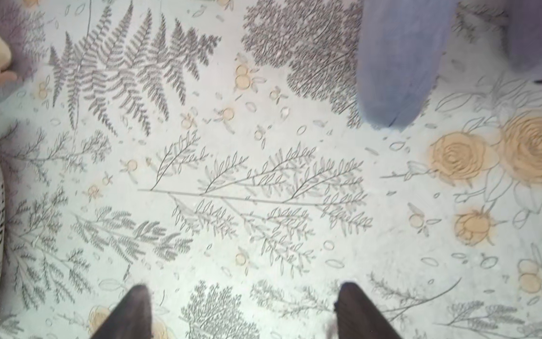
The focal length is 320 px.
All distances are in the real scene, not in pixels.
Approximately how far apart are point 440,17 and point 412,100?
37mm

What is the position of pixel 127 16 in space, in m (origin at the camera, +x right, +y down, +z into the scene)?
(-0.110, -0.109, 0.225)

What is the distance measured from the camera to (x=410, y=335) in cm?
23.4

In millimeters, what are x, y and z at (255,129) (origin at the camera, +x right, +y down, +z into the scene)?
(-12, -28, 228)

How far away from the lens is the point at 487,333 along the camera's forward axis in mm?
230

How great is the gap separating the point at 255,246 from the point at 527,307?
0.561ft

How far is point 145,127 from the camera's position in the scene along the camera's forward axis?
0.233m

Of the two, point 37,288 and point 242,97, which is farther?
point 37,288

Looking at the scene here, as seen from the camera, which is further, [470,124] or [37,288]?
[37,288]

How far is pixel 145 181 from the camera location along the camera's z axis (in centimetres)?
23.7

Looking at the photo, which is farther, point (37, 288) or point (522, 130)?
point (37, 288)

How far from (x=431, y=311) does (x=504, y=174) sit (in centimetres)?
9.4

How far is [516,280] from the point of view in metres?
0.225

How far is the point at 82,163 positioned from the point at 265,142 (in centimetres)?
14.3

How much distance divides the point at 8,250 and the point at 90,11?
190 mm

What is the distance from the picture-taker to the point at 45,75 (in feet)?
0.769

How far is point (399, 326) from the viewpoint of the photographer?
0.234 m

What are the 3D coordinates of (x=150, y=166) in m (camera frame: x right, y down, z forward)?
(-0.091, -0.003, 0.235)

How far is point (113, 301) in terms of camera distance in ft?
0.810

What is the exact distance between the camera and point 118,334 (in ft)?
0.251

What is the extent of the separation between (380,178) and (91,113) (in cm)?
21.6
